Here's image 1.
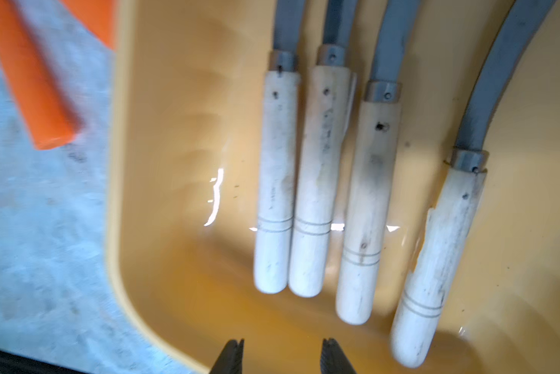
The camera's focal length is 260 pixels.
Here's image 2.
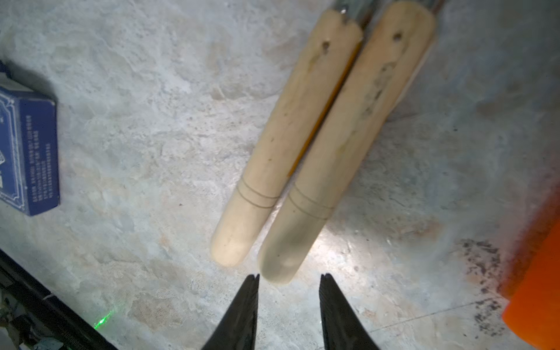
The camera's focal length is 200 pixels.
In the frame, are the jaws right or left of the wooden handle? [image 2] left
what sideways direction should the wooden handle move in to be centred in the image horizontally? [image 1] left
